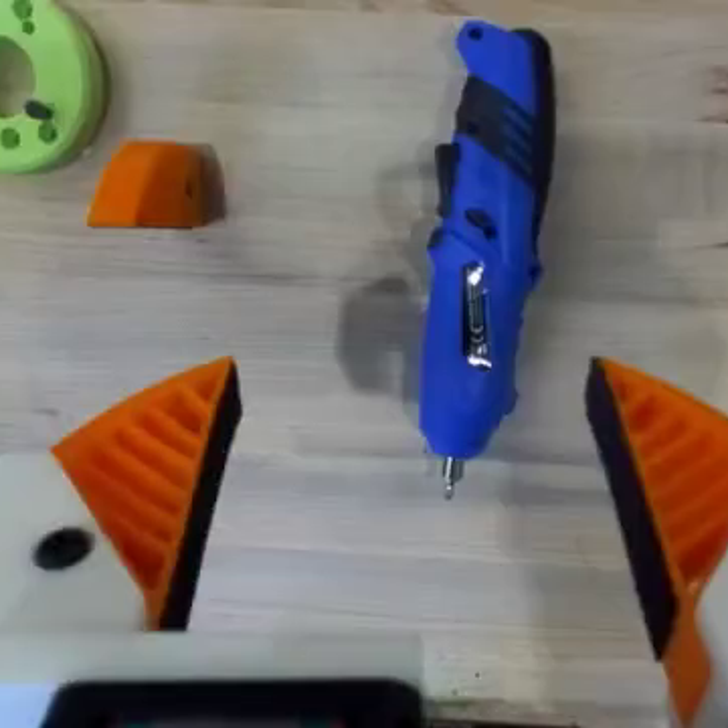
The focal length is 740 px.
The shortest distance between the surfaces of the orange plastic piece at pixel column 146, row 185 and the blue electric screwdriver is 11.0 centimetres.
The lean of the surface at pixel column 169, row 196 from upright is 2°.
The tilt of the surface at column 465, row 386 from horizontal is 6°.
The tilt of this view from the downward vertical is 12°.
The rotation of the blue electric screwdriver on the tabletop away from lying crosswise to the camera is 87°.
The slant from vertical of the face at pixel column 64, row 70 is 89°.
